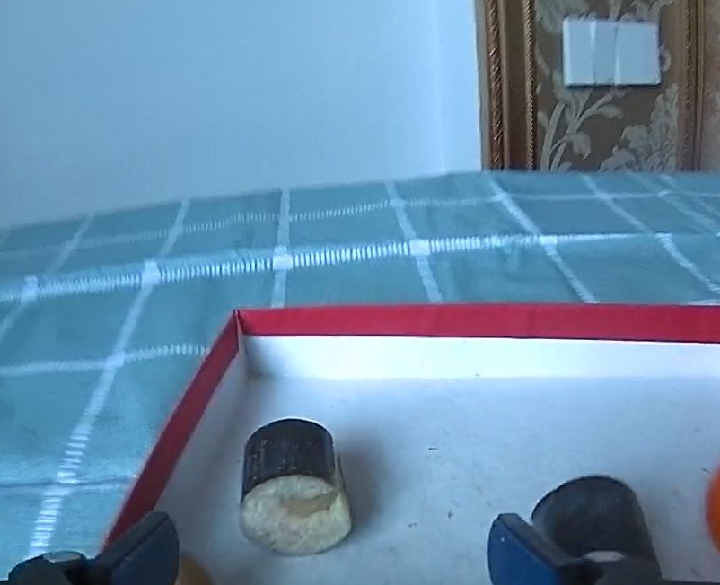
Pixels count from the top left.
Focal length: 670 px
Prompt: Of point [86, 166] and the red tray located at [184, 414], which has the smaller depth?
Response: The red tray located at [184, 414]

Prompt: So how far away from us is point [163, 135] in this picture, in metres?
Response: Roughly 0.763 metres

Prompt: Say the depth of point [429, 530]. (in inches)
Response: Roughly 8.6 inches

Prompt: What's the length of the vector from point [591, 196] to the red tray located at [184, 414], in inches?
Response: Roughly 16.9 inches

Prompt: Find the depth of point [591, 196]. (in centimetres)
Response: Roughly 55.3 centimetres

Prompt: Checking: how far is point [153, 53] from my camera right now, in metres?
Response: Roughly 0.722 metres

